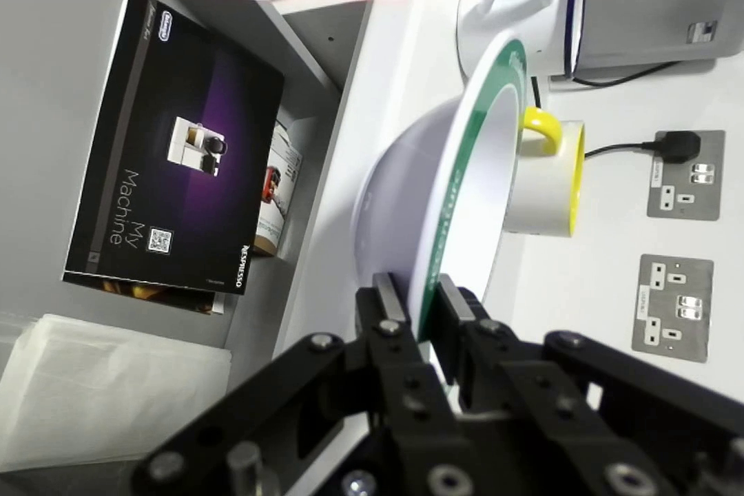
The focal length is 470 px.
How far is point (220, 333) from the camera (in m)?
0.457
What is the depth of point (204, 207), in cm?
38.9
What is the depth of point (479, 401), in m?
0.118
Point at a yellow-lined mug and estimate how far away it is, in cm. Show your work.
Position in the image: (545, 195)
Endpoints: (537, 234), (559, 121)
Apparent size = √((559 − 537)² + (234 − 121)²) = 115 px
Real size ≈ 7.7 cm
Depth = focal length × real size / apparent size = 470 × 7.7 / 115 = 31.5 cm
